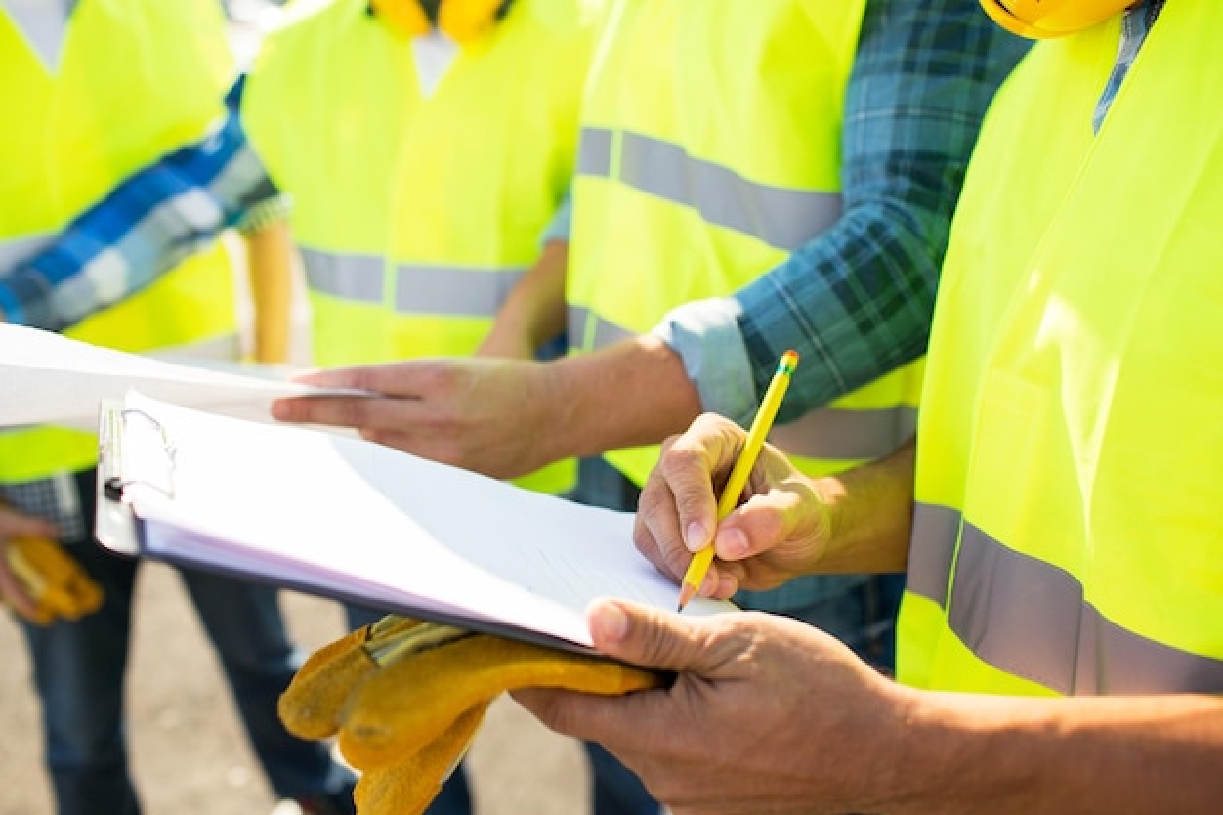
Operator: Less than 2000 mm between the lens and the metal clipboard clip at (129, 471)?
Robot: yes
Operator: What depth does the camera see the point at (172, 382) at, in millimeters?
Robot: Its depth is about 1127 mm.
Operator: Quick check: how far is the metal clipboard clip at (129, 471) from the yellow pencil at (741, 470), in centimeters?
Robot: They're about 32.0 cm apart.
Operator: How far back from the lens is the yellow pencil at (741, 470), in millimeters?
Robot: It's roughly 1050 mm from the lens.
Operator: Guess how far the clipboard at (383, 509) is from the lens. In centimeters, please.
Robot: It's roughly 97.3 cm from the lens.
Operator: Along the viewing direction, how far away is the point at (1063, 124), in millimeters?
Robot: 1046 mm or so.
